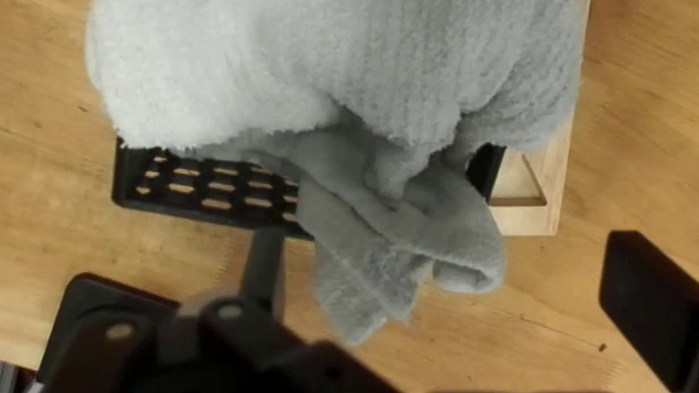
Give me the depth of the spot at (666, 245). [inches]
~15.8 inches
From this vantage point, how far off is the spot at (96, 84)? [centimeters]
~19.2 centimeters
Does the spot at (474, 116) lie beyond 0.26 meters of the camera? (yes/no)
no
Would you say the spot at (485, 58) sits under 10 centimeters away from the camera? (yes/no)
no
